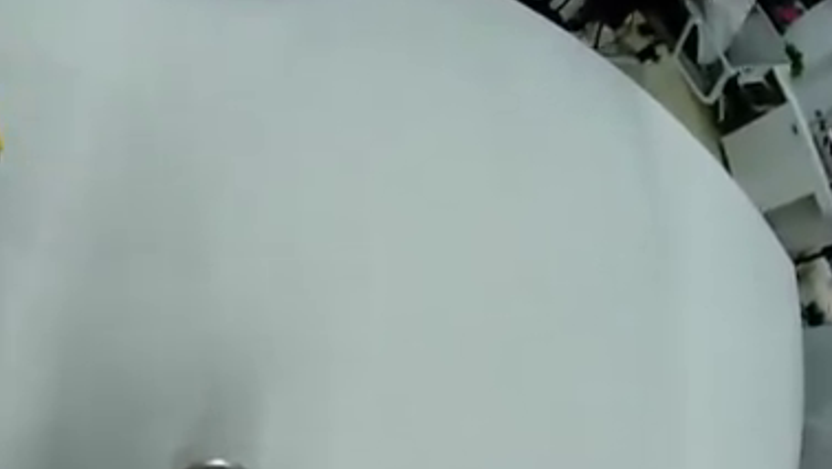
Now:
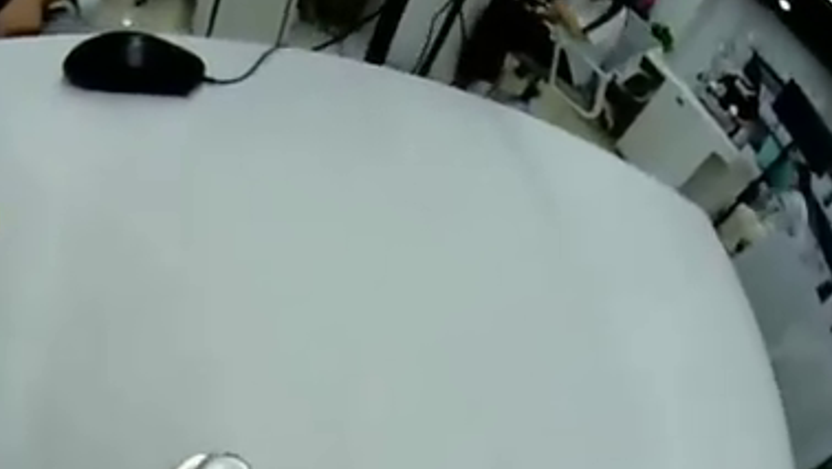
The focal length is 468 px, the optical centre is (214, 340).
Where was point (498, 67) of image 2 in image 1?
[622, 17]
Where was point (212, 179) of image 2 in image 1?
[298, 105]
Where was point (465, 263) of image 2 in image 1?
[561, 275]
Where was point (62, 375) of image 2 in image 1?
[81, 335]
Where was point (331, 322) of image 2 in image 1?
[398, 321]
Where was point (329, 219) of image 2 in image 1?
[427, 186]
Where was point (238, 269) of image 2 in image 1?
[308, 233]
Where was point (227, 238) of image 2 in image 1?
[302, 189]
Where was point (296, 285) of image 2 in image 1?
[370, 266]
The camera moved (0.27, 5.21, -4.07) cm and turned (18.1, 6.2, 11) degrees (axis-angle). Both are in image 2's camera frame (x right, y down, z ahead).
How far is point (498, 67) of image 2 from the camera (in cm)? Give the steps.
In image 1: (622, 17)
Lens distortion: too large to triangulate
Depth by eye ~ 165.3 cm
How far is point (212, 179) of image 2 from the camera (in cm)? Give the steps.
In image 1: (298, 105)
Lens distortion: too large to triangulate
Depth by eye ~ 28.6 cm
